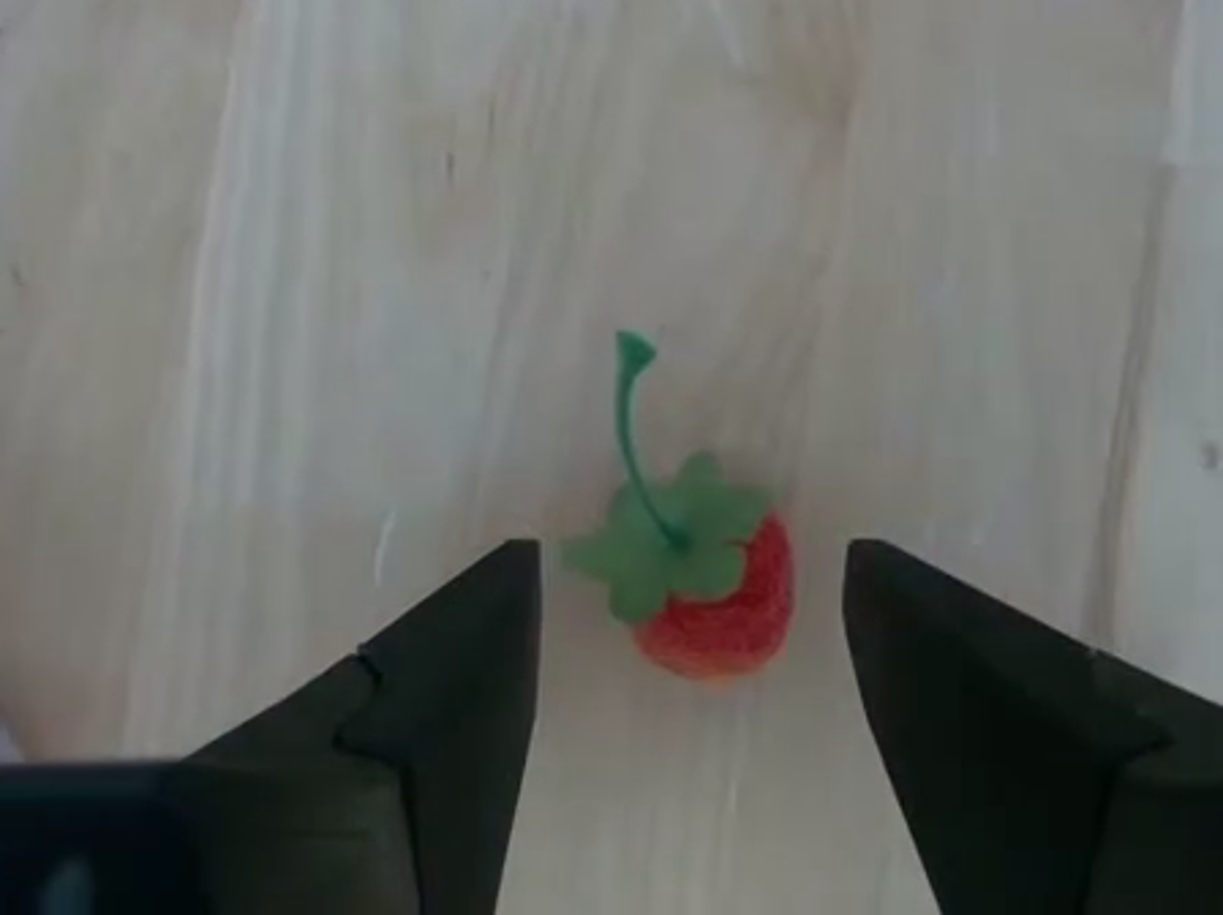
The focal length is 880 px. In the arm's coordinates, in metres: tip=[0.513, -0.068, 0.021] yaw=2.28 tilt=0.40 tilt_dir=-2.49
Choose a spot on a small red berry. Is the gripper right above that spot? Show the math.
Small red berry: at (709, 581)
Going straight down, the gripper lands at: (693, 578)
Error right in the image ≈ 0.002 m
Error up in the image ≈ -0.001 m
Image right, in the arm's axes = (cos(yaw), sin(yaw)) = (cos(2.28), sin(2.28)) = (-0.651, 0.759)
Image up, in the arm's axes = (-sin(yaw), cos(yaw)) = (-0.759, -0.651)
Move = error right · image right + error up · image up = 0.002 · (-0.651, 0.759) + (-0.001) · (-0.759, -0.651) = (-0.001, 0.002) m
New position = tip + move = (0.513, -0.068) + (-0.001, 0.002) = (0.512, -0.066) m
Length of the move = √((-0.001)² + 0.002²) = 0.002 m
Lined up (within 0.02 m)? 0.002 < 0.02, so yes
